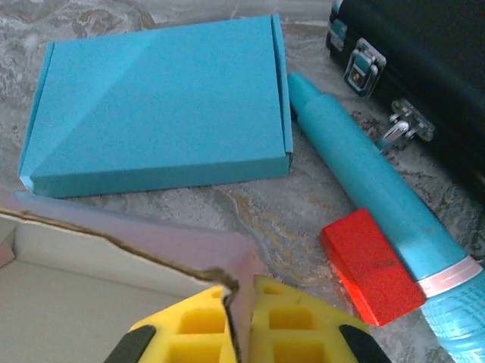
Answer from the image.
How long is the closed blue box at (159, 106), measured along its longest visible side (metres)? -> approx. 0.201 m
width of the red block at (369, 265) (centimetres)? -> approx. 3.6 cm
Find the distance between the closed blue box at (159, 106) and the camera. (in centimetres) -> approx. 22.1 cm
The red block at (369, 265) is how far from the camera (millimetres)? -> approx. 166 mm
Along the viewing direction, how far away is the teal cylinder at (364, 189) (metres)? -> approx. 0.184 m
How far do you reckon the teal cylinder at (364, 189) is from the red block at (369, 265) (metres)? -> approx. 0.046 m
